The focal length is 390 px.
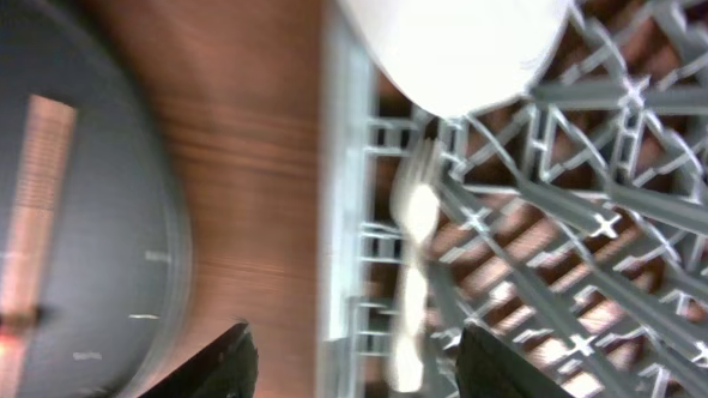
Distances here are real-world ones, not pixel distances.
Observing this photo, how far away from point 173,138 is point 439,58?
206mm

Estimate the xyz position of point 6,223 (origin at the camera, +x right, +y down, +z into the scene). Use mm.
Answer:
(-241, 17, 270)

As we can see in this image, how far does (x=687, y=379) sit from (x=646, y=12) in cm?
21.4

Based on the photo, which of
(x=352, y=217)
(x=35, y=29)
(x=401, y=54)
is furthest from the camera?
(x=35, y=29)

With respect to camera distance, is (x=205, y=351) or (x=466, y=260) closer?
(x=205, y=351)

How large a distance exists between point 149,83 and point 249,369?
217 millimetres

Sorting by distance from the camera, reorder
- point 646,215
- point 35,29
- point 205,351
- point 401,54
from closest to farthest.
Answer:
point 205,351 → point 401,54 → point 646,215 → point 35,29

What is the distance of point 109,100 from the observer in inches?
9.64

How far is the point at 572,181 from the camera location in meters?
0.233

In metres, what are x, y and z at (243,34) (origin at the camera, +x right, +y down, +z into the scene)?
(-0.066, -0.099, 0.235)

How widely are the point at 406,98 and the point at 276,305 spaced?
0.166 m

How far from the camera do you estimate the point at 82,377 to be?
0.962 ft

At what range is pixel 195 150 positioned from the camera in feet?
0.829

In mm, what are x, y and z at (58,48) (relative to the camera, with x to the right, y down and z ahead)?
(-182, -93, 239)

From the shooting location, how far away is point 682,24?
0.205 meters

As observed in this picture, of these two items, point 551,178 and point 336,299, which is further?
point 551,178

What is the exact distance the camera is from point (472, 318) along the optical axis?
247mm

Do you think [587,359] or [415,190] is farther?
[587,359]

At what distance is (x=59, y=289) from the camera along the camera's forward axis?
279 mm

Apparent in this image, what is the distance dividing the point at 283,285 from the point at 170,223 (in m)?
0.087

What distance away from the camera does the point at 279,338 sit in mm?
281

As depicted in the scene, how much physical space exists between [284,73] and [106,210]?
0.153 meters

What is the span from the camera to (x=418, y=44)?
94 mm
